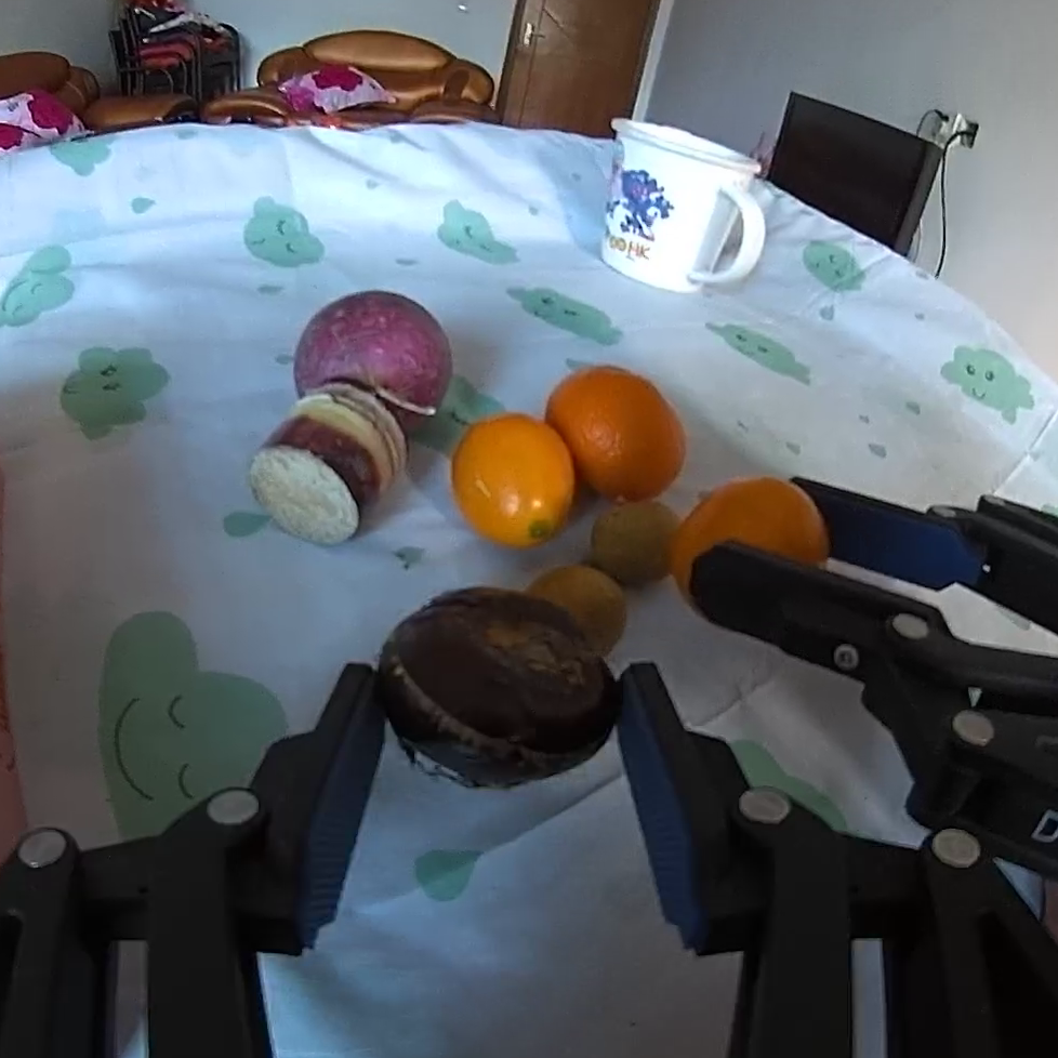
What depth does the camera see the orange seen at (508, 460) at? 17.9 centimeters
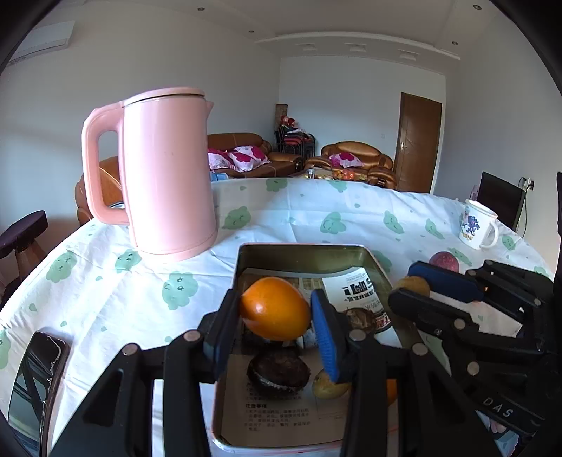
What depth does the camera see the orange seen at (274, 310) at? 10.4 centimeters
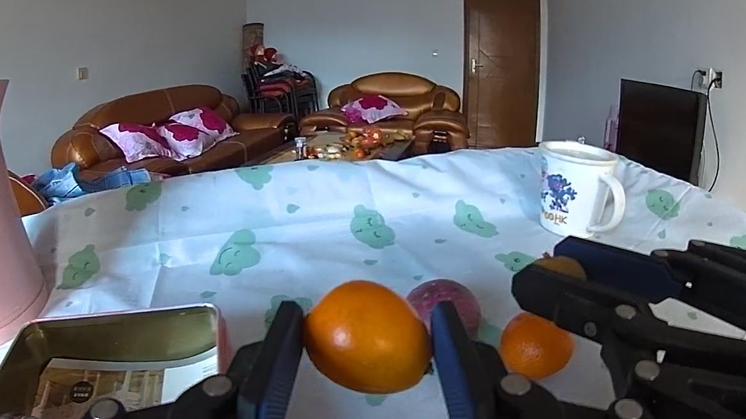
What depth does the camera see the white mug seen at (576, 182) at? 37.7 centimeters
